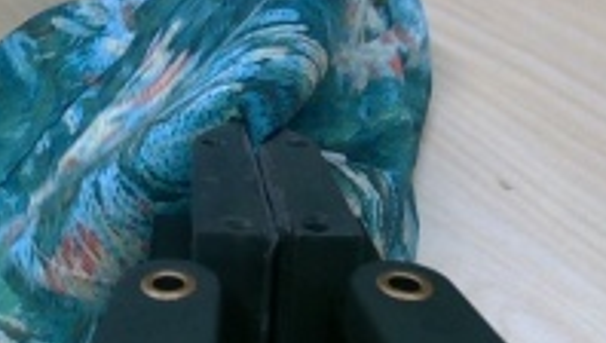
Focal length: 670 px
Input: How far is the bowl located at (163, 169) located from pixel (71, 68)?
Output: I can't find the bowl in this picture.
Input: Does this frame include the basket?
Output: no
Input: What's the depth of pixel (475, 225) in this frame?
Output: roughly 10.2 in
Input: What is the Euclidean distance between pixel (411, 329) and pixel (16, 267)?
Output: roughly 6.8 in
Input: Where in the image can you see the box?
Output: This photo doesn't show any box.
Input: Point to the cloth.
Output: (218, 105)
